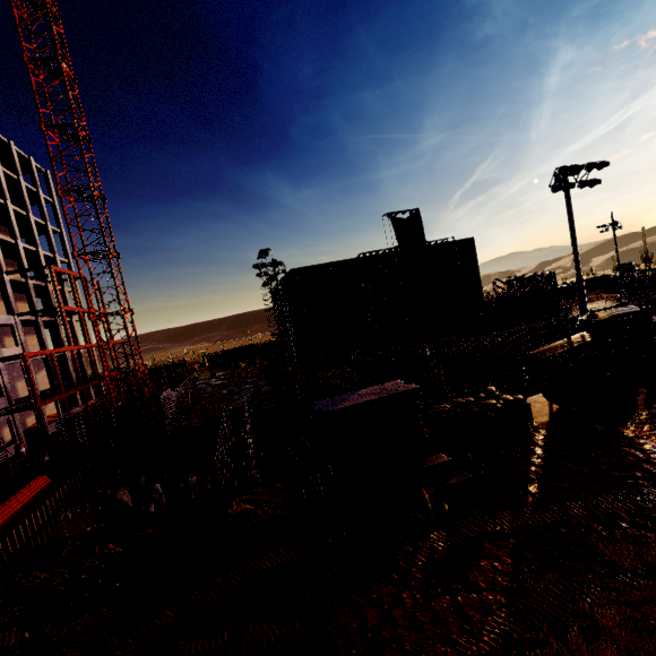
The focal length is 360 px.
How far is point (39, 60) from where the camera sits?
28232 millimetres

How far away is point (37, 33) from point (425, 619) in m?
45.9

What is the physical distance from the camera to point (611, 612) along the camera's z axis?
692 centimetres

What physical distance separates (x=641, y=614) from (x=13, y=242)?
50514 mm

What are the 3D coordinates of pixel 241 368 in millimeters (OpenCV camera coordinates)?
(-13530, 6443, 56558)

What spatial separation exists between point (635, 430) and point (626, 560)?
7569mm

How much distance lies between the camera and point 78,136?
28872mm

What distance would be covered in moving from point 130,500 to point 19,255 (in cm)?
3019

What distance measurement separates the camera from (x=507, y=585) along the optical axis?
7905mm

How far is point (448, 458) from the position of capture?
41.9 ft

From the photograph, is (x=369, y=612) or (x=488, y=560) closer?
(x=369, y=612)

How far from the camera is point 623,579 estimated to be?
7564mm

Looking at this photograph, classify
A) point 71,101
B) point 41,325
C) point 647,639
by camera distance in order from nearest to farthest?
point 647,639, point 71,101, point 41,325

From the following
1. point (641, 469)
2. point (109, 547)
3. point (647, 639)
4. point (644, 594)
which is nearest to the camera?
point (647, 639)

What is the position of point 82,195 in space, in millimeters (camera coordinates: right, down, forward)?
(-20397, -10944, 30219)

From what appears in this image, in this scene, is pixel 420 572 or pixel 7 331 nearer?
pixel 420 572

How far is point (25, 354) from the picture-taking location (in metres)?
27.3

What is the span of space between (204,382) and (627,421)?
4503 cm

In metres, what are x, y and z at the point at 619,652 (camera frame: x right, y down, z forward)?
(5.08, 5.67, 6.21)

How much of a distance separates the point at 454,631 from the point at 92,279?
32.4 meters

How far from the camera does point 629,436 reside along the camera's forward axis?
1329 centimetres

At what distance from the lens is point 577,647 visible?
20.5 ft
